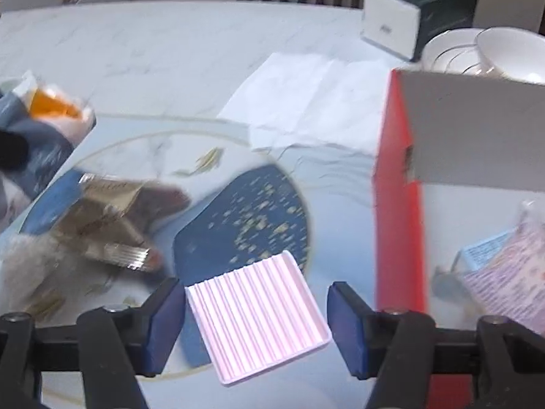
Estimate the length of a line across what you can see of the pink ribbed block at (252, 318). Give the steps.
Physical size ~ 4.0 cm
Endpoints: (202, 340), (312, 294)
Size in the image = sqrt((312 - 202)**2 + (340 - 294)**2) = 119 px
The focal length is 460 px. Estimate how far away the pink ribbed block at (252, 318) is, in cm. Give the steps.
Depth = focal length * physical size / size in the image = 460 * 4.0 / 119 = 15.5 cm
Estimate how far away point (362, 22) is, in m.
0.60
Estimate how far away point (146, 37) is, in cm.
60.5
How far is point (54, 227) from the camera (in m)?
0.33
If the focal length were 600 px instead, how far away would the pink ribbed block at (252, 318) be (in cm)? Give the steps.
Depth = focal length * physical size / size in the image = 600 * 4.0 / 119 = 20.2 cm
